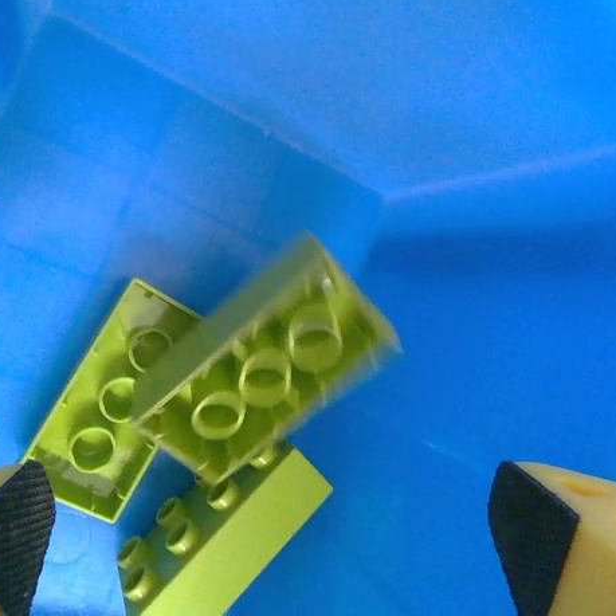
Q1. Which half of the photo would you search to find the green lego at pixel (94,455), right or left?
A1. left

Q2. Does nudging the green brick at pixel (297,333) on its right side, as the camera sees it, move it farther or closer, relative to the green lego at pixel (94,455)?
A2. closer

